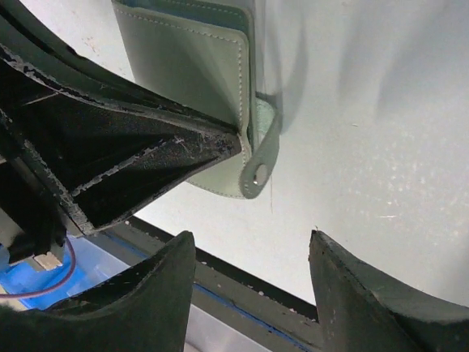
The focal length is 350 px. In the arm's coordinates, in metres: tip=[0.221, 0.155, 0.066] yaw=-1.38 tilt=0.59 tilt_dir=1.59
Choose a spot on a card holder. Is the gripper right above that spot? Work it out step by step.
Card holder: at (186, 36)
Where the gripper would land: (311, 164)
Offset right in the image: about -0.063 m
Offset up in the image: about 0.057 m
Image right, in the arm's axes = (cos(yaw), sin(yaw)) = (cos(-1.38), sin(-1.38)) = (0.190, -0.982)
Image up, in the arm's axes = (-sin(yaw), cos(yaw)) = (0.982, 0.190)
Move = offset right * image right + offset up * image up = -0.063 * (0.190, -0.982) + 0.057 * (0.982, 0.190) = (0.044, 0.073) m
Target = tip + move = (0.221, 0.155) + (0.044, 0.073) = (0.265, 0.228) m
Length of the move = sqrt(0.044^2 + 0.073^2) = 0.085 m
Lined up (within 0.02 m)? 0.085 >= 0.02, so no
